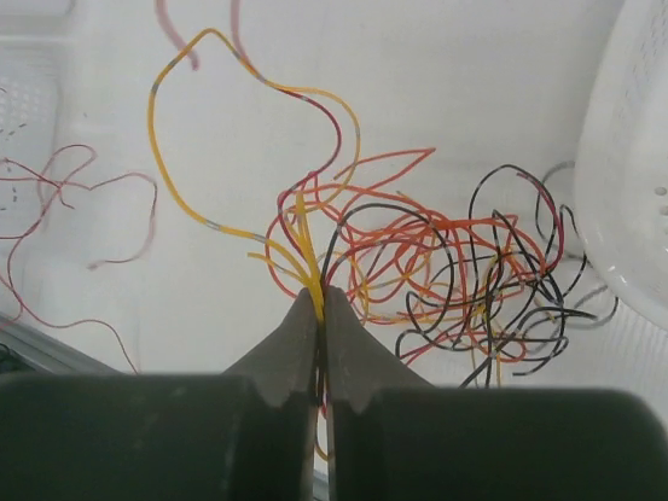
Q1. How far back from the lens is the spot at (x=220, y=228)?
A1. Approx. 45.0 cm

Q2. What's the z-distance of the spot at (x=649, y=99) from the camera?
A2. Approx. 28.2 cm

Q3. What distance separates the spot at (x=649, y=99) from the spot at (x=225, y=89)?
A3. Approx. 35.1 cm

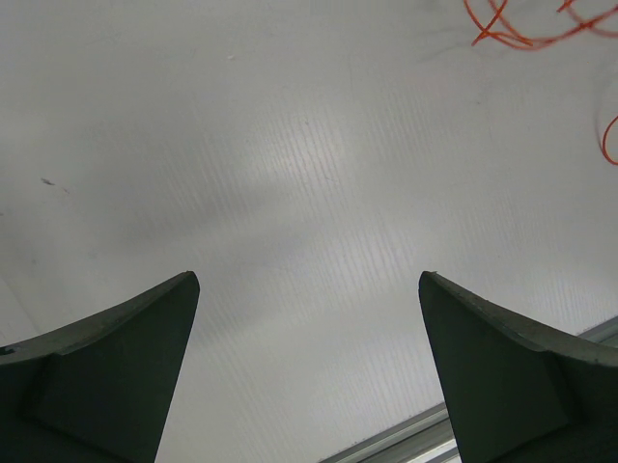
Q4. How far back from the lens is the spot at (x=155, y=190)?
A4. Approx. 24.1 cm

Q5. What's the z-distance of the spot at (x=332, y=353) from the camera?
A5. Approx. 28.7 cm

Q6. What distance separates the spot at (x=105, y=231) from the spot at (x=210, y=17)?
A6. Approx. 14.9 cm

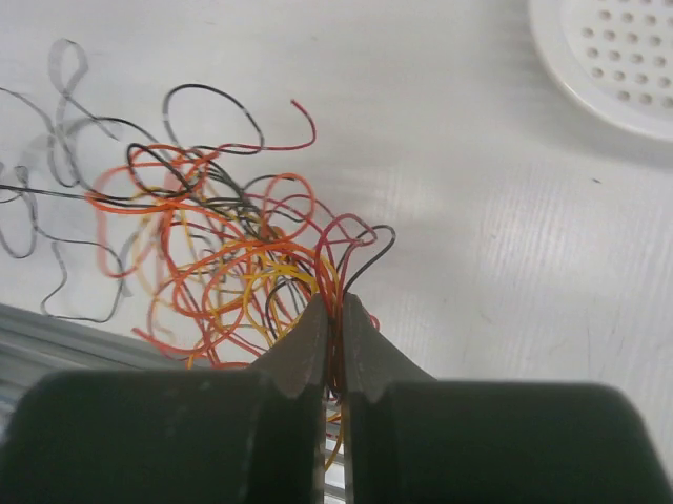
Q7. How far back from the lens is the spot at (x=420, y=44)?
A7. Approx. 27.8 cm

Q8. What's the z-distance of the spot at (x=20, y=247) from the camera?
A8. Approx. 39.2 cm

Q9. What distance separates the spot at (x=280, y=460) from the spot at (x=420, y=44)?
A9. Approx. 29.2 cm

